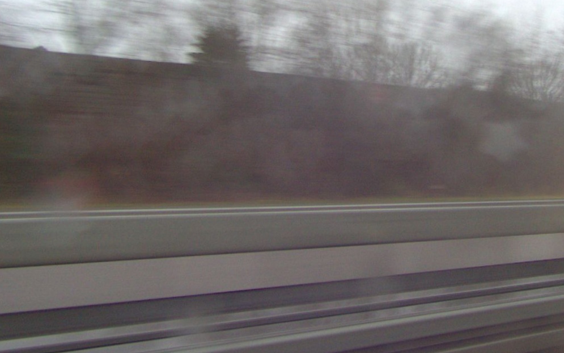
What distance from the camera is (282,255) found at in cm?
267

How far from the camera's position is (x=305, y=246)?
2766 mm

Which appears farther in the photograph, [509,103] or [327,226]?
[509,103]

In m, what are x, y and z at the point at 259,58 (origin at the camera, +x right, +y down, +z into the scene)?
(-0.85, -4.58, 22.54)

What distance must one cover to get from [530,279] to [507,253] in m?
0.24

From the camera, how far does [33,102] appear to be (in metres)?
19.0

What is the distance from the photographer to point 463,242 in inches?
131

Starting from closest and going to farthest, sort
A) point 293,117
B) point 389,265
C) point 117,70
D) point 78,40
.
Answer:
point 389,265 → point 293,117 → point 117,70 → point 78,40

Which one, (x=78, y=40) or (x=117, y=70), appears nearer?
(x=117, y=70)

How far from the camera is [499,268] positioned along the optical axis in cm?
411

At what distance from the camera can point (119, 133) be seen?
2133 cm

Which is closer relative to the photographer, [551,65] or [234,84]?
[234,84]

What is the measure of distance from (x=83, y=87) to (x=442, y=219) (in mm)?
22270

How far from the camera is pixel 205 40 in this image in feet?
65.4

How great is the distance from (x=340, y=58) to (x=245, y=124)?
655 cm

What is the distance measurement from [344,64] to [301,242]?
2044 cm

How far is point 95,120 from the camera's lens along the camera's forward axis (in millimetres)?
20685

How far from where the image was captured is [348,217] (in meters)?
2.88

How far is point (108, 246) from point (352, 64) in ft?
69.8

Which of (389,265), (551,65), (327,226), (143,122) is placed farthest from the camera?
(551,65)

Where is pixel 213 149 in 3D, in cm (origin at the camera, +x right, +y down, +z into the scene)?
(-274, -105, 2302)

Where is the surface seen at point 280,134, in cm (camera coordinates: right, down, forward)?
(-1, -185, 2553)

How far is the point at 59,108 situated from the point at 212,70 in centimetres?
594
